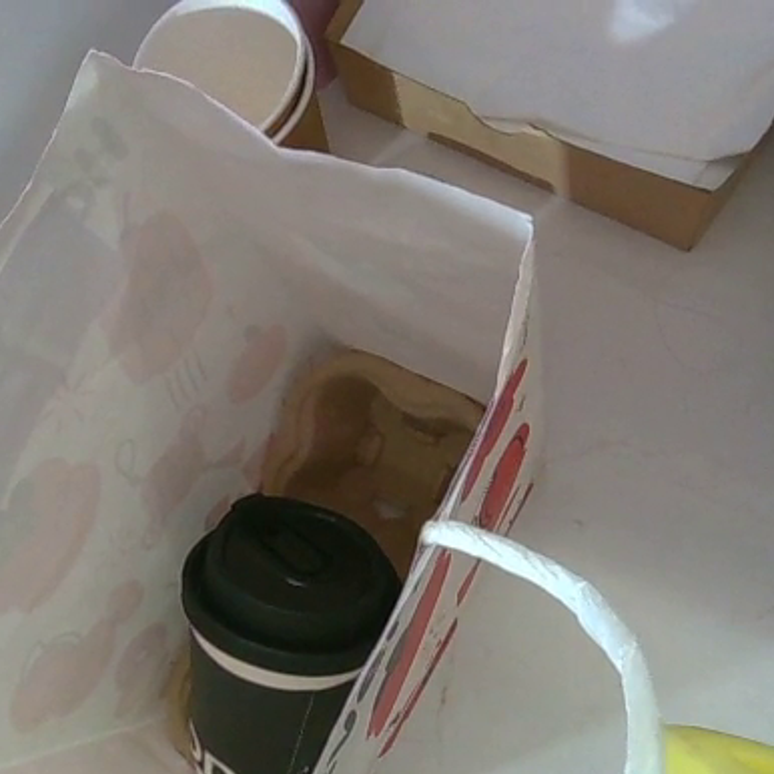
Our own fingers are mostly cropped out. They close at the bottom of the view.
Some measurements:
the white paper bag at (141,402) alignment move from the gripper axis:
5 centimetres to the left and 3 centimetres down
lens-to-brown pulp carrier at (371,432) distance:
38 centimetres
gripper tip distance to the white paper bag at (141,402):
20 centimetres
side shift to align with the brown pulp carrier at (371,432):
4 centimetres to the right
